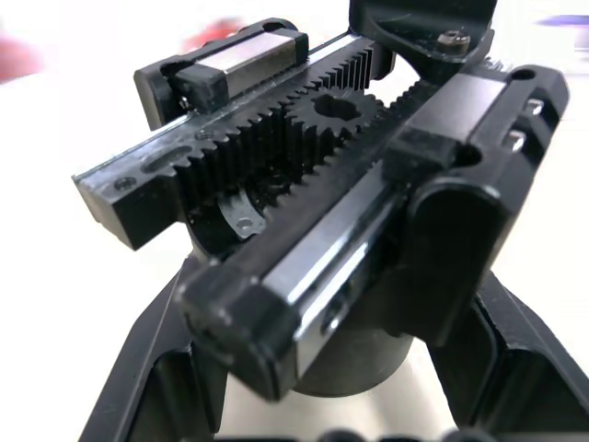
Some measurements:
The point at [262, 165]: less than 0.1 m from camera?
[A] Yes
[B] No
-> A
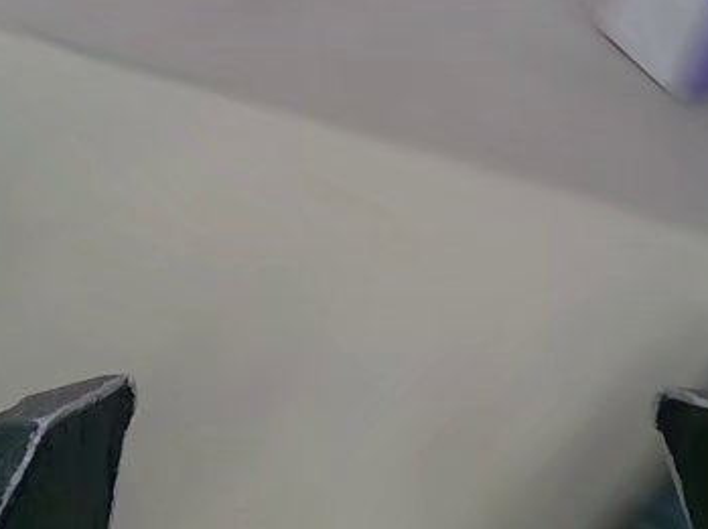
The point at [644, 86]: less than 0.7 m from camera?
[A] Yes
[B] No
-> A
